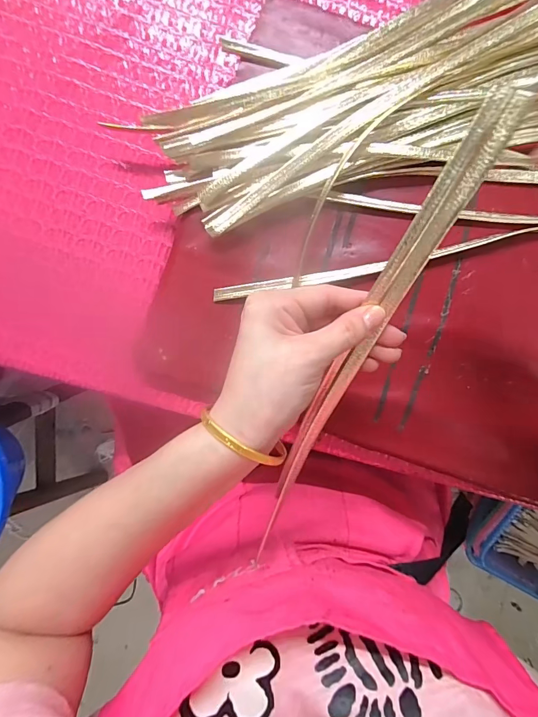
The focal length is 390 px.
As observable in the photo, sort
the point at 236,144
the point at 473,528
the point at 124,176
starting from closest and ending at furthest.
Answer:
1. the point at 236,144
2. the point at 124,176
3. the point at 473,528

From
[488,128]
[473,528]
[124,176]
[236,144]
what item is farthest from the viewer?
[473,528]

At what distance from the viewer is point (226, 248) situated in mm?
310

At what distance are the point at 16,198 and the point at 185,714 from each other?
1.224 ft

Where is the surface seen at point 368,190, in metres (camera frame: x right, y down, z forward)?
(0.078, -0.130, 0.288)

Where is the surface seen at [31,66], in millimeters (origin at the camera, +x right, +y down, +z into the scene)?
(-188, -238, 333)

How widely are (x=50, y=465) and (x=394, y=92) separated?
106.1 centimetres

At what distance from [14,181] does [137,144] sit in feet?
0.348

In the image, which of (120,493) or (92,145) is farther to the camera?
(92,145)

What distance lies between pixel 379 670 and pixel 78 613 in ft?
0.564

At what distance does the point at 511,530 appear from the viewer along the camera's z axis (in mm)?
880

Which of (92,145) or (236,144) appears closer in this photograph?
(236,144)

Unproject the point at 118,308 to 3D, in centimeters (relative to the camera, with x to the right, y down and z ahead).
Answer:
(-12.1, -4.3, 34.3)

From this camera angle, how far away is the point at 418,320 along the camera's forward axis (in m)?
0.296

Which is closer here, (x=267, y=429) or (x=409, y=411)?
(x=267, y=429)

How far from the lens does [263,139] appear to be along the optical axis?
0.906 feet

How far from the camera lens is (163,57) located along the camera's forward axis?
323 millimetres

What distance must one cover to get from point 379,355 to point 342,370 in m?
0.025

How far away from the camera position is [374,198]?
28.9 cm

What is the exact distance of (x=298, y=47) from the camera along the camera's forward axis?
288 millimetres

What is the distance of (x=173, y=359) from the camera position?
0.317m

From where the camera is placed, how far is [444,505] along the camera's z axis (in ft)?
1.520

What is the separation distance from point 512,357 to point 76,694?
364mm
